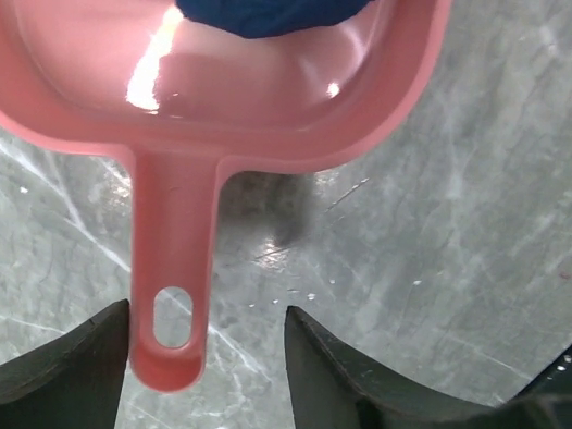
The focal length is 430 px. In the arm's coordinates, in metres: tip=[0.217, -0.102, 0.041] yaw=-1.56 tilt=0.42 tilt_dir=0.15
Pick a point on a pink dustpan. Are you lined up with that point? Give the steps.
Pink dustpan: pixel (194, 103)
Spot straight below the gripper: (207, 314)
Error right in the picture ≈ -0.008 m
Error up in the picture ≈ 0.066 m
Picture right, in the arm's axes = (cos(yaw), sin(yaw)) = (cos(-1.56), sin(-1.56)) = (0.011, -1.000)
Picture up, in the arm's axes = (-sin(yaw), cos(yaw)) = (1.000, 0.011)
Move = error right × picture right + error up × picture up = -0.008 × (0.011, -1.000) + 0.066 × (1.000, 0.011) = (0.066, 0.009) m
Goal = tip + move = (0.217, -0.102) + (0.066, 0.009) = (0.283, -0.093) m
Distance to move = √(0.066² + 0.009²) = 0.067 m
Lined up (within 0.02 m)? 0.067 ≥ 0.02, so no
